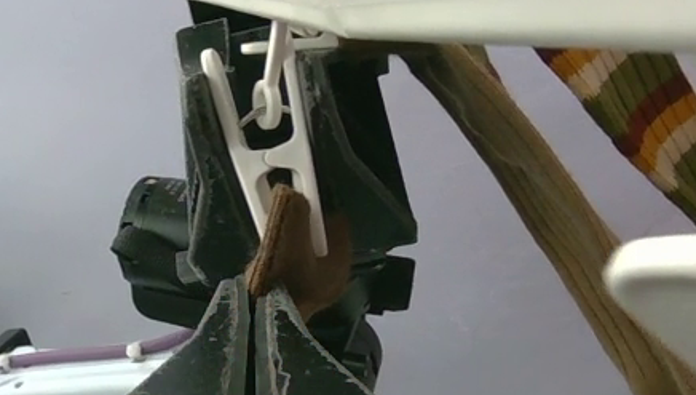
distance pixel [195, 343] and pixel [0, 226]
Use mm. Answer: 738 mm
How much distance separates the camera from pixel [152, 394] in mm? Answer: 84 mm
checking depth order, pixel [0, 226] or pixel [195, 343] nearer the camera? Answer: Pixel [195, 343]
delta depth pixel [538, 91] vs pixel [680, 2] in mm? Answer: 612 mm
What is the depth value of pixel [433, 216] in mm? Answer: 712 mm
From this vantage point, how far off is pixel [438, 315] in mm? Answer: 739 mm
